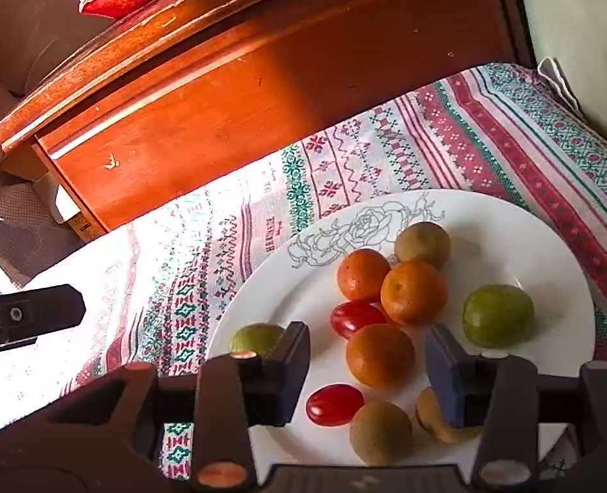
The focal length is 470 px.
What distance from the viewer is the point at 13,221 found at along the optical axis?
0.56 metres

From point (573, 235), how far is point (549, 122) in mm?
102

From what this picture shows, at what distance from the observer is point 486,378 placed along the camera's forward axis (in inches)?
3.66

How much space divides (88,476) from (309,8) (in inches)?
13.66

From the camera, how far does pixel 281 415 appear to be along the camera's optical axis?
97mm

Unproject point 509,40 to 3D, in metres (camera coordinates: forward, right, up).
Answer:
(0.347, 0.168, 0.171)

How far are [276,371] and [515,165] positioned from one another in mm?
241

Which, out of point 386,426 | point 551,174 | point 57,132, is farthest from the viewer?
point 57,132

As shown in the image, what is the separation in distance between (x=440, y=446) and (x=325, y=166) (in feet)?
0.80

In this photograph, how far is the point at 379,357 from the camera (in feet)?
0.67

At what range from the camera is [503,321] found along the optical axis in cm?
18.4

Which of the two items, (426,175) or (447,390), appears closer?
(447,390)

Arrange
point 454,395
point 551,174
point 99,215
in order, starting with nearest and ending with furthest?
point 454,395 → point 551,174 → point 99,215

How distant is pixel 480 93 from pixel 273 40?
0.558 feet

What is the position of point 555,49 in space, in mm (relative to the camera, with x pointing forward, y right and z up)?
(309, 191, 151)

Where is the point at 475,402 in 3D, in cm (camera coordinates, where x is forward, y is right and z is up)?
(9.0, 3.4, -3.2)

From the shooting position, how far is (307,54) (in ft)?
1.17

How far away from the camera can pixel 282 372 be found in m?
0.10

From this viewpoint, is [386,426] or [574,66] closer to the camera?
[386,426]

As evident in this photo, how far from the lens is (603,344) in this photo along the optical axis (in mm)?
174

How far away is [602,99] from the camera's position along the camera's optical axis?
0.26 metres

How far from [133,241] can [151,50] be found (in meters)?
0.17

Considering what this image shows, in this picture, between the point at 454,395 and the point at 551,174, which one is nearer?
the point at 454,395
